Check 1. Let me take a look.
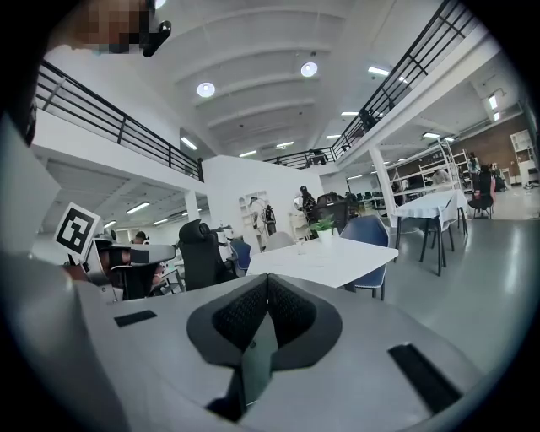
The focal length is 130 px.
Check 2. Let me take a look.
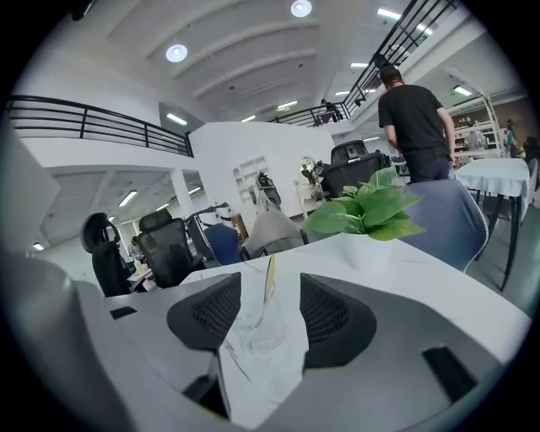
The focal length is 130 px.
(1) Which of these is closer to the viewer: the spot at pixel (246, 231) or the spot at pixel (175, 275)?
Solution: The spot at pixel (175, 275) is closer to the camera.
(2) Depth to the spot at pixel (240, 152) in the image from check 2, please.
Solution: 3.13 meters or so.
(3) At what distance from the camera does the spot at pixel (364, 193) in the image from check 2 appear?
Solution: Somewhere near 0.19 meters.
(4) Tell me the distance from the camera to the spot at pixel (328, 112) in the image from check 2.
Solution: Around 3.85 meters.
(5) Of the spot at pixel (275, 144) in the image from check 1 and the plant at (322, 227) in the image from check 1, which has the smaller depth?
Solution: Going with the plant at (322, 227) in the image from check 1.
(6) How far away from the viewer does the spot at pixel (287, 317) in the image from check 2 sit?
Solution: It's roughly 0.17 meters from the lens.
